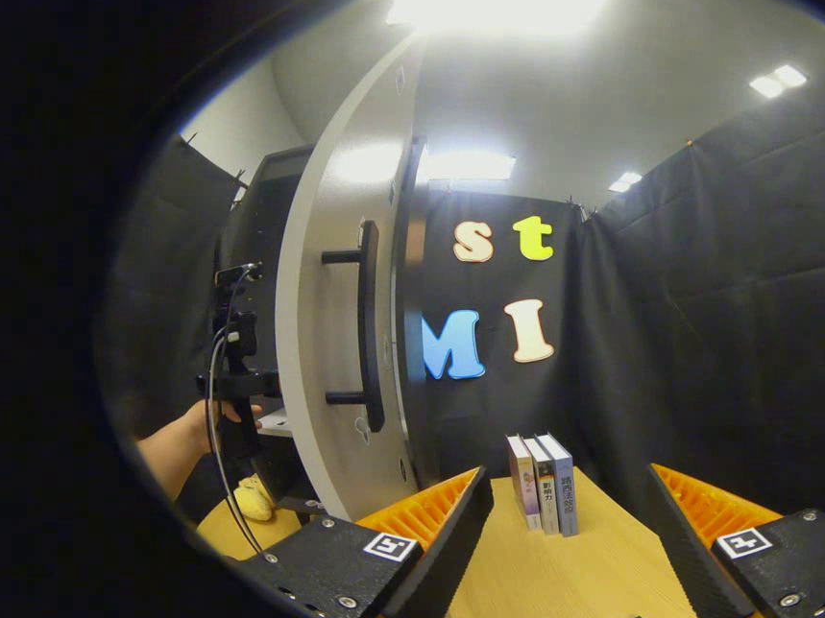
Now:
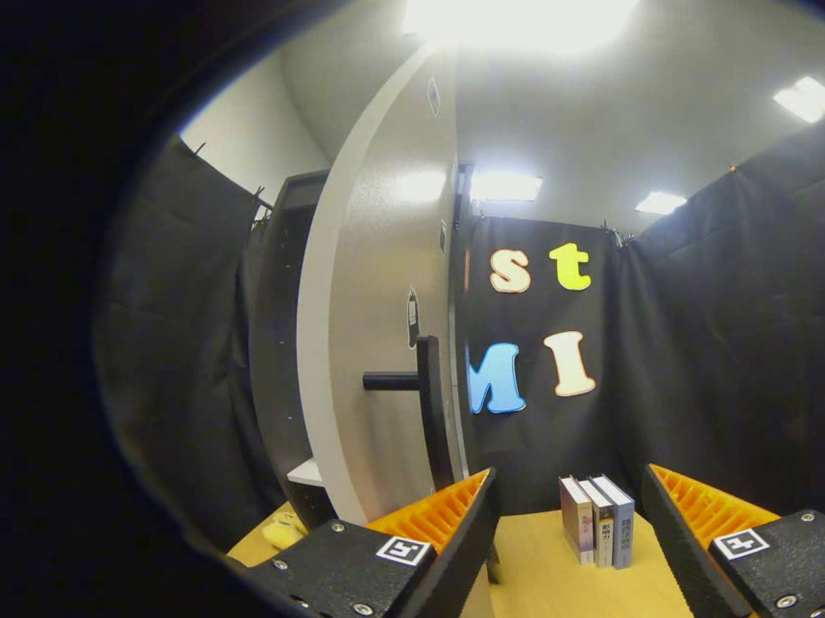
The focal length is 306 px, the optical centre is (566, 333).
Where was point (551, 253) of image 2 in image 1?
[515, 225]
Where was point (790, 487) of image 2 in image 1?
[747, 457]
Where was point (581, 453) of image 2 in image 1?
[538, 418]
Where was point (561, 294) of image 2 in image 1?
[523, 263]
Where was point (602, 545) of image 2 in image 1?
[546, 507]
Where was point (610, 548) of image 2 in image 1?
[554, 511]
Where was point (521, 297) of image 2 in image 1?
[483, 267]
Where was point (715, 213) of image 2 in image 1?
[672, 184]
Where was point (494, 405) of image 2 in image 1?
[454, 371]
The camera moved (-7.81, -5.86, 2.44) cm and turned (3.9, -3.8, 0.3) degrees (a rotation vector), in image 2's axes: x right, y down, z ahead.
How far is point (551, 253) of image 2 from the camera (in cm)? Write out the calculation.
In image 1: (515, 225)
Lens distortion: too large to triangulate
Estimated depth: about 129.6 cm
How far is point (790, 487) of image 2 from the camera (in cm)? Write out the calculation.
In image 1: (747, 457)
Lens distortion: too large to triangulate
Estimated depth: about 52.9 cm
